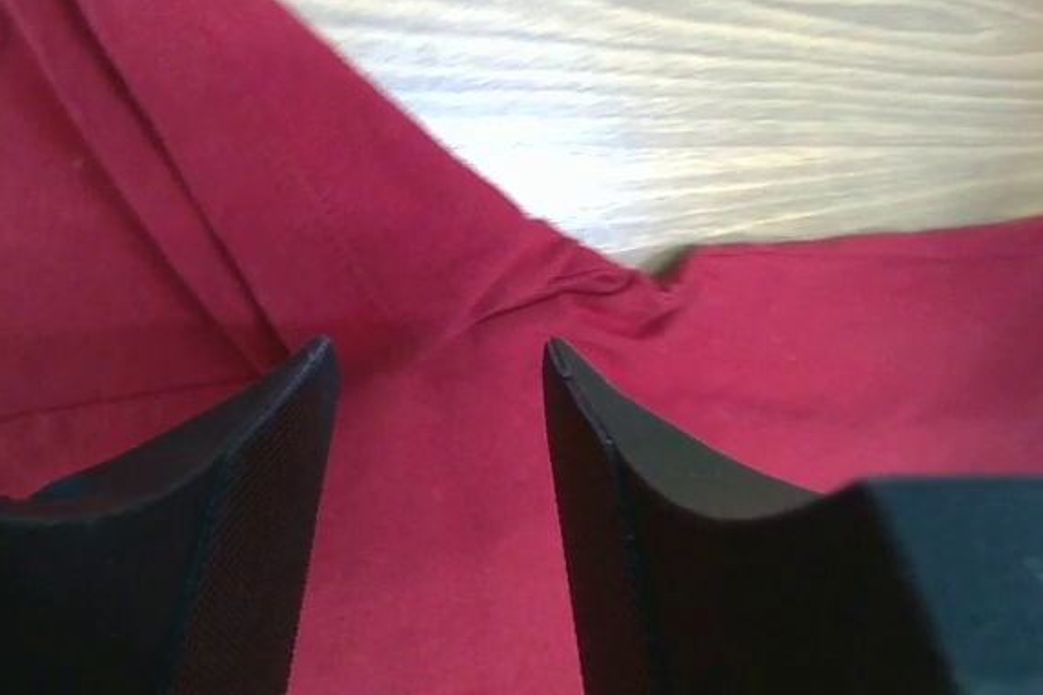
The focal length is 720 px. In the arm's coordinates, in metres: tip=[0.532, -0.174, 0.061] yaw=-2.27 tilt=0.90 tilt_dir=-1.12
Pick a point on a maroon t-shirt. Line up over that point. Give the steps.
Maroon t-shirt: pixel (142, 190)
Spot straight below the gripper: (383, 335)
Offset right in the picture ≈ -0.054 m
Offset up in the picture ≈ 0.034 m
Picture right, in the arm's axes = (cos(yaw), sin(yaw)) = (cos(-2.27), sin(-2.27)) = (-0.644, -0.765)
Picture up, in the arm's axes = (-sin(yaw), cos(yaw)) = (0.765, -0.644)
Move = offset right × picture right + offset up × picture up = -0.054 × (-0.644, -0.765) + 0.034 × (0.765, -0.644) = (0.061, 0.019) m
New position = tip + move = (0.532, -0.174) + (0.061, 0.019) = (0.593, -0.155) m
Distance to move = √(0.061² + 0.019²) = 0.064 m
Lined up to begin with (within 0.02 m)? 0.064 ≥ 0.02, so no
